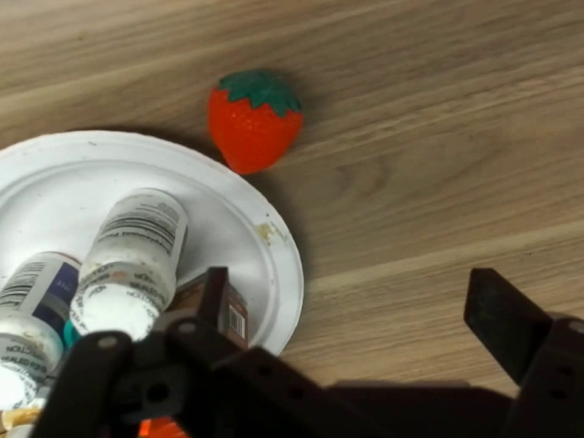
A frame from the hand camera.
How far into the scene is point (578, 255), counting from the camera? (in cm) Point (578, 255) has a depth from the camera of 30.8 cm.
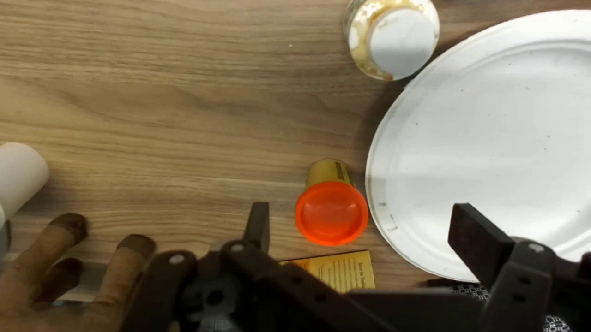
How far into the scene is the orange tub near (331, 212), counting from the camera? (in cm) The orange tub near (331, 212) has a depth from the camera of 23.0 cm.
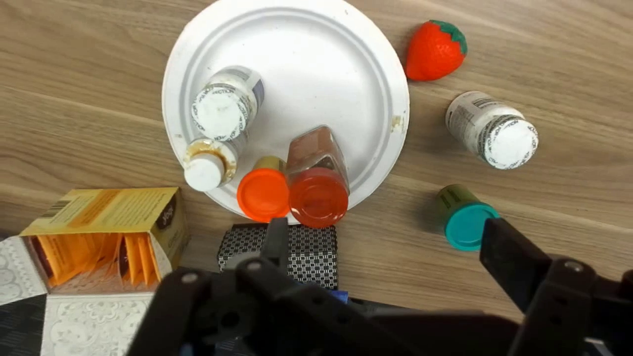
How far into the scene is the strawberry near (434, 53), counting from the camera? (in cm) The strawberry near (434, 53) has a depth from the camera of 28.2 cm.
